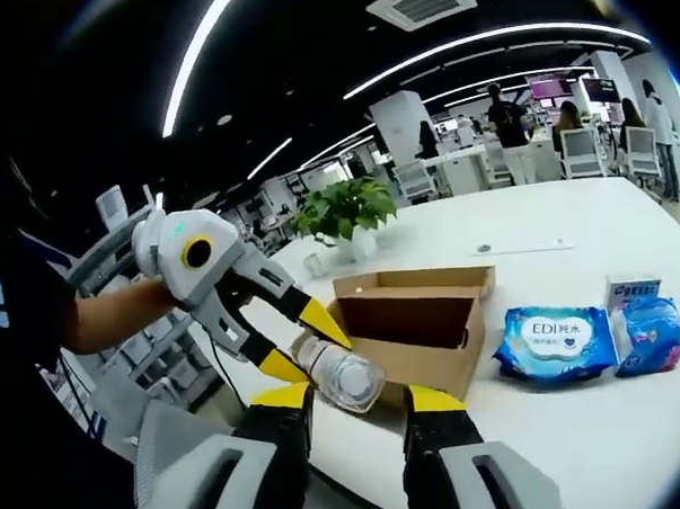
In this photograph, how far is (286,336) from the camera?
629 mm

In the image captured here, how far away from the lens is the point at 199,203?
521.4cm

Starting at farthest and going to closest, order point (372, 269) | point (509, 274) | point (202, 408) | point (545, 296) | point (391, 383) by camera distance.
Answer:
point (202, 408) → point (372, 269) → point (509, 274) → point (545, 296) → point (391, 383)

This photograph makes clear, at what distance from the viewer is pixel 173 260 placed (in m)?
0.141

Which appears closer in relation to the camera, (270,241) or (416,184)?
(416,184)

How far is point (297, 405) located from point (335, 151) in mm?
6498

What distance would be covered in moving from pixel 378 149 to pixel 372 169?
0.567 meters

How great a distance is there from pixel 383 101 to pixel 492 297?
592.6cm

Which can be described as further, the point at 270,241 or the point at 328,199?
the point at 270,241

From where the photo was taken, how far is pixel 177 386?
1.730 meters

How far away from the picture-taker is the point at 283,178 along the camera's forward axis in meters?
6.108

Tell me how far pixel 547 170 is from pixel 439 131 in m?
3.629

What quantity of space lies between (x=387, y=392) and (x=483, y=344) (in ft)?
0.562

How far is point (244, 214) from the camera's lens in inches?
237.71

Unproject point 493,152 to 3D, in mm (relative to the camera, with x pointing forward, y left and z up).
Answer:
(2372, -1899, 1350)

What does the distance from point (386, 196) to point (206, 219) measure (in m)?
0.781

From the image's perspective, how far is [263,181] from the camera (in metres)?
6.025

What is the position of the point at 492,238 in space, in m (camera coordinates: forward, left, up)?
(0.570, -0.423, 0.054)

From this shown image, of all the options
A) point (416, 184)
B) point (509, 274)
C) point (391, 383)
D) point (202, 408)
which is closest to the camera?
point (391, 383)

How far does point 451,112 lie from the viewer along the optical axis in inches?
197.43

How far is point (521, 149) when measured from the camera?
1.928 metres

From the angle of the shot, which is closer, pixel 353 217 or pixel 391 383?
pixel 391 383

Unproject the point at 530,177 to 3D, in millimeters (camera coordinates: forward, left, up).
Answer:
(2033, -2195, 975)
